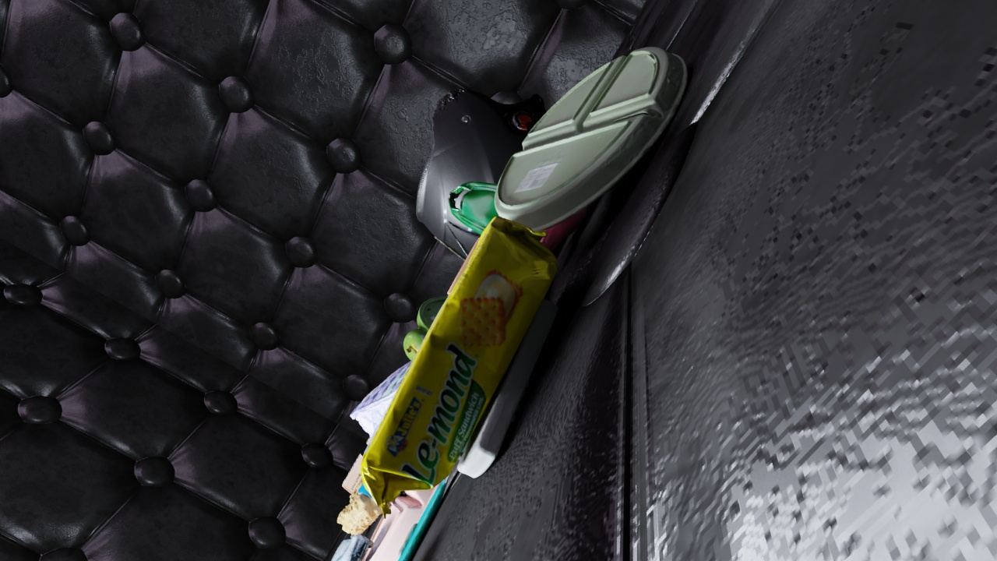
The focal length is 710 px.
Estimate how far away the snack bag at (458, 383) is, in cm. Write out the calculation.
Endpoints: (531, 230), (382, 512)
Real size ~ 26.1 cm
Size in the image = sqrt((531 - 382)**2 + (512 - 230)**2) = 319 px
Depth = focal length * real size / size in the image = 710 * 26.1 / 319 = 58.1 cm
